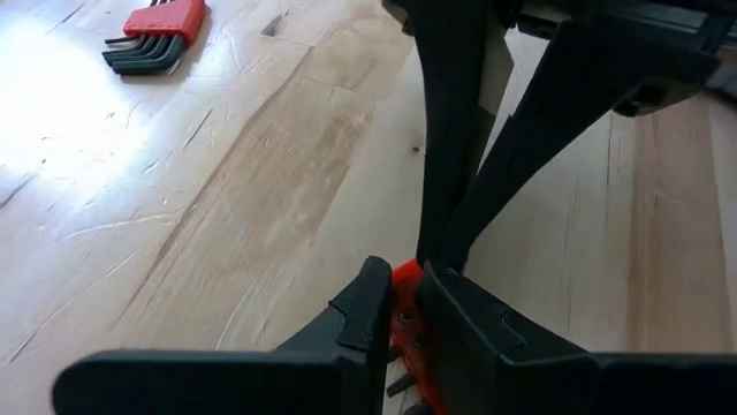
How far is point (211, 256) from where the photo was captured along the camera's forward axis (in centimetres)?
11.2

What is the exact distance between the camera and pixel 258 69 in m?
0.149

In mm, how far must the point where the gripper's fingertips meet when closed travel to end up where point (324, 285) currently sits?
24

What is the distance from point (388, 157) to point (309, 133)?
0.030 meters

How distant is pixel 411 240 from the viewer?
11.6 centimetres

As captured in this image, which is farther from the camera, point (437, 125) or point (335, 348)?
point (437, 125)

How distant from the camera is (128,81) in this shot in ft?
0.477

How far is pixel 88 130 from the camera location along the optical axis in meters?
0.134

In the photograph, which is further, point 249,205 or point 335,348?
point 249,205

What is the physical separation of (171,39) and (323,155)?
8.6 centimetres

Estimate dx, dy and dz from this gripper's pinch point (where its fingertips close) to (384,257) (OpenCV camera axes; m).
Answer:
(-0.006, -0.005, 0.004)

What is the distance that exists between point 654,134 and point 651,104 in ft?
0.204

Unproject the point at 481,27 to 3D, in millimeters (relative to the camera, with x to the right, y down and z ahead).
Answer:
(25, -42, 84)

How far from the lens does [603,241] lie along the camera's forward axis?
11.7cm

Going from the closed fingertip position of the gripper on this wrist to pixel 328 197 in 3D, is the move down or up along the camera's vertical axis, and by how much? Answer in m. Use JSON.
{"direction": "up", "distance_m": 0.024}

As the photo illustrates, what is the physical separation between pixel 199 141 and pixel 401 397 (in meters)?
0.106

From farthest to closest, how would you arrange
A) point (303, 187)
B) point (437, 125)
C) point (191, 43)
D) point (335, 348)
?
point (191, 43), point (303, 187), point (437, 125), point (335, 348)

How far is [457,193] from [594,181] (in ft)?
0.189

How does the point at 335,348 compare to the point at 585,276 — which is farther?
the point at 585,276

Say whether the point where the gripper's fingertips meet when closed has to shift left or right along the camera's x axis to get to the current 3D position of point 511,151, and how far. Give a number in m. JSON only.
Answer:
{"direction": "right", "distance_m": 0.025}

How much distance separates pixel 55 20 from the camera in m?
0.161

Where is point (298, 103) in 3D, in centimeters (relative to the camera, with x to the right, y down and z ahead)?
(-2.8, -4.1, 14.1)

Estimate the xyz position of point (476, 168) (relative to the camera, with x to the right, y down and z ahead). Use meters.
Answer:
(0.029, -0.012, 0.102)

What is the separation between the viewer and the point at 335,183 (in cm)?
12.5

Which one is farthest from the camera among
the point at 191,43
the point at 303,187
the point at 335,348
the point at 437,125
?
the point at 191,43

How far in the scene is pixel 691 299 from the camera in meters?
0.109

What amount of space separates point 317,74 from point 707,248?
0.147m
